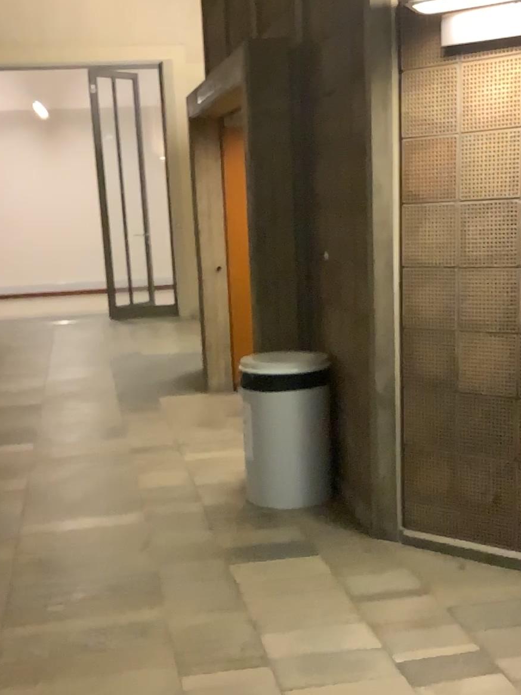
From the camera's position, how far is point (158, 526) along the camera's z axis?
176 inches

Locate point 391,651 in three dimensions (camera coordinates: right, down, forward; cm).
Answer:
(44, 102, 318)

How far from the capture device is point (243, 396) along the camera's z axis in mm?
4688

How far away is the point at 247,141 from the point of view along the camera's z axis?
507 cm

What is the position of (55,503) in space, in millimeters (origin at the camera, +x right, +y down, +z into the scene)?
(-1033, 788, 4794)

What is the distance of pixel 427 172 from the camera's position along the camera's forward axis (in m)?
3.83

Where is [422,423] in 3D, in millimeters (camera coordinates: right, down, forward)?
(681, 319, 4026)

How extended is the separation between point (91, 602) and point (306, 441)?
56.7 inches

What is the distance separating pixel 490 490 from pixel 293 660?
1.19m

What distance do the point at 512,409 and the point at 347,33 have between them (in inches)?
72.0

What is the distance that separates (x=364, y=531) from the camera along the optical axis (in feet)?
14.2

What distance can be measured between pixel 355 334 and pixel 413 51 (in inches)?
50.9

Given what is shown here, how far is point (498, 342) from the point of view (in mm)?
3748

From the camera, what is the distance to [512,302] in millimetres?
3685

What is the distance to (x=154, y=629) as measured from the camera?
134 inches

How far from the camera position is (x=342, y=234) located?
4640mm
